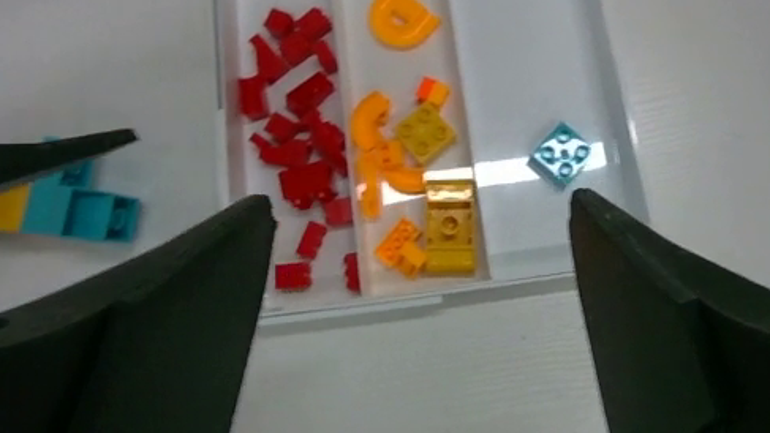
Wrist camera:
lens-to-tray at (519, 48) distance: 45.4 cm.
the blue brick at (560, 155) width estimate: 3.0 cm.
